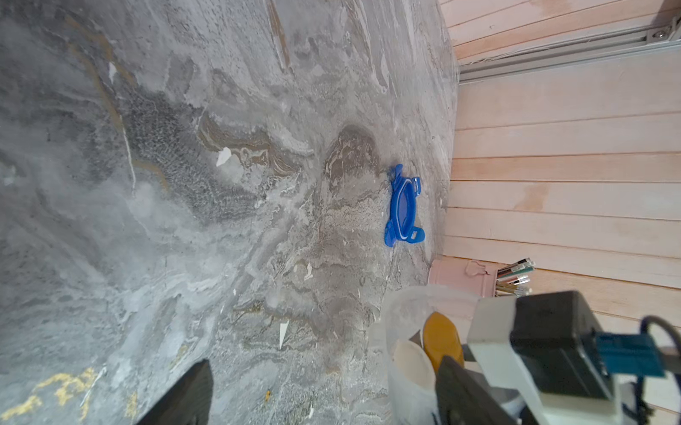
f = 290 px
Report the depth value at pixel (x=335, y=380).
0.290 m

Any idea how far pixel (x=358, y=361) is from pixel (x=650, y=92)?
0.727 m

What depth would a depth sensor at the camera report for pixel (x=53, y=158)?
0.101 m

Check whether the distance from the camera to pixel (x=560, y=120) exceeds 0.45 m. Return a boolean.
true

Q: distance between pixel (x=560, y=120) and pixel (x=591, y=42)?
0.150 m

